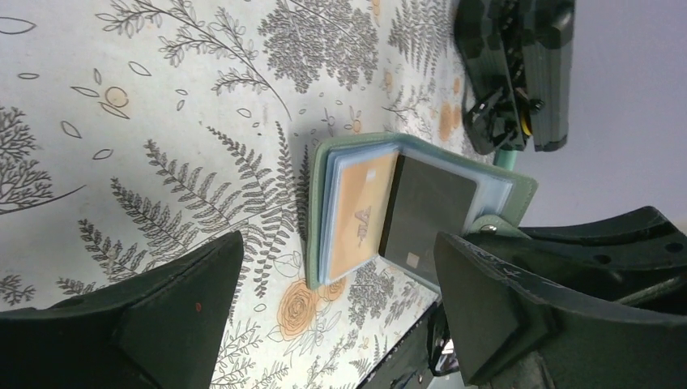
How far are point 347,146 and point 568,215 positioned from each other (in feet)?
2.193

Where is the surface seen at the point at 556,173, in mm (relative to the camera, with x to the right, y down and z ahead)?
(424, -49, 692)

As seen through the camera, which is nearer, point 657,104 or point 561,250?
point 561,250

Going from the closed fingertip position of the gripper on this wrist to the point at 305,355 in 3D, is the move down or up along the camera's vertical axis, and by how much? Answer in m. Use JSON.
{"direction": "down", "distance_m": 0.091}

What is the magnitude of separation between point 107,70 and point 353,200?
5.52 inches

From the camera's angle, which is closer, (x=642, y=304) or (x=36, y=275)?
(x=36, y=275)

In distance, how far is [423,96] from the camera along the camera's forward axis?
351 millimetres

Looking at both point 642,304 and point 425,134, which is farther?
point 425,134

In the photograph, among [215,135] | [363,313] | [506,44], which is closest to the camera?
[215,135]

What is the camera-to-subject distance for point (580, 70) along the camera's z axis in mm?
641

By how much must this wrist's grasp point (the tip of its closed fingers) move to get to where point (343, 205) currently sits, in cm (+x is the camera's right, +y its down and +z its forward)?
(0.1, -1.4, 6.5)

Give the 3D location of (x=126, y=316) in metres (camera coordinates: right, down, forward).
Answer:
(-0.043, 0.023, 0.068)

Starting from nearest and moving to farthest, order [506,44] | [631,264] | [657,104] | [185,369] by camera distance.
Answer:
[185,369], [631,264], [506,44], [657,104]

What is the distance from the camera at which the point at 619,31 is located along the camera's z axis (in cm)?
60.3

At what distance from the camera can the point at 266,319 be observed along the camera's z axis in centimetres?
20.5

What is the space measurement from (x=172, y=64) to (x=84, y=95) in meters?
0.036

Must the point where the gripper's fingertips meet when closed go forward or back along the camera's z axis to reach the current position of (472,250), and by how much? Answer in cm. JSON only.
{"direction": "back", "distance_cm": 3.0}

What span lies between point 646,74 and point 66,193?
31.64 inches

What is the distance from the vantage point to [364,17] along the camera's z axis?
0.249 metres

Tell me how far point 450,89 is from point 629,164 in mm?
450

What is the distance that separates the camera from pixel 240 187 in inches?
6.97

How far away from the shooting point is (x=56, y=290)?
11.8 cm

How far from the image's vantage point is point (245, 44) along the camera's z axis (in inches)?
6.65

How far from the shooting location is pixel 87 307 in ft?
0.224

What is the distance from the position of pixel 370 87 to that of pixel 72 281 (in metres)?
0.219

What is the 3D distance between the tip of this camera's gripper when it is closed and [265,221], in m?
0.062

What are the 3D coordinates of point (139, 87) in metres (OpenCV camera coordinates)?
(-0.078, -0.042, 0.132)
